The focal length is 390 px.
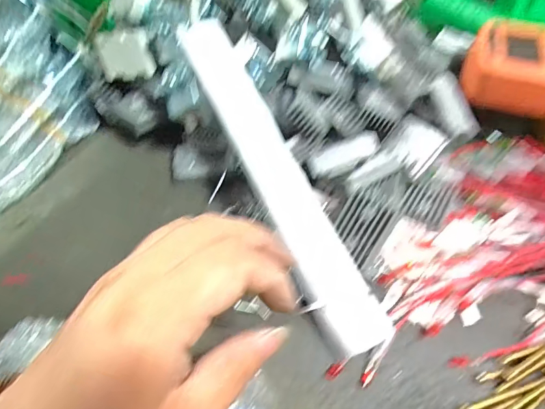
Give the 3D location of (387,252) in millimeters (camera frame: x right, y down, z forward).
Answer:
(76, 32, 259)

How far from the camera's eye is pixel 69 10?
29.6 cm

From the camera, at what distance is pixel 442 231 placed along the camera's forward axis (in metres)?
0.254

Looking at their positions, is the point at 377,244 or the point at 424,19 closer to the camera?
the point at 377,244

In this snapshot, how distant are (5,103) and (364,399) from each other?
301 mm

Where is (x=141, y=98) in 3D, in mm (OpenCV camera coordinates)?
(-103, -84, 308)

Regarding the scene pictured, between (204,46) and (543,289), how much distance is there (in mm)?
276

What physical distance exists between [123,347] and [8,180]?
0.215 meters

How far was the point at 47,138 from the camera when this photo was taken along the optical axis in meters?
0.297

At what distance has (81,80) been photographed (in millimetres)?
310

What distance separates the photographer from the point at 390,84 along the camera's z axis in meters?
0.309

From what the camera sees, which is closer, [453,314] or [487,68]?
[453,314]

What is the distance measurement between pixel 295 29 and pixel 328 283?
0.609 ft

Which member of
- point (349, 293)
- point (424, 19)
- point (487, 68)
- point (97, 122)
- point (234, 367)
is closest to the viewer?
point (234, 367)

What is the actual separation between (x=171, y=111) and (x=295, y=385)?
7.79 inches

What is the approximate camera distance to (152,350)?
0.130 meters

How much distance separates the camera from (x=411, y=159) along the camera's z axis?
0.911 ft

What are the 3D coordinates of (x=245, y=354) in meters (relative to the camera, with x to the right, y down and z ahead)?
(-0.012, 0.065, 0.168)

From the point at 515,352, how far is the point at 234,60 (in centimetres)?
25.4

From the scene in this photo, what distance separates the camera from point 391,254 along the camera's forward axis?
0.848 ft

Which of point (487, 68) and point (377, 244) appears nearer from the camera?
point (377, 244)

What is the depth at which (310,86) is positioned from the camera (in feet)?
0.977

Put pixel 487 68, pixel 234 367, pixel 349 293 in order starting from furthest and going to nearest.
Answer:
1. pixel 487 68
2. pixel 349 293
3. pixel 234 367
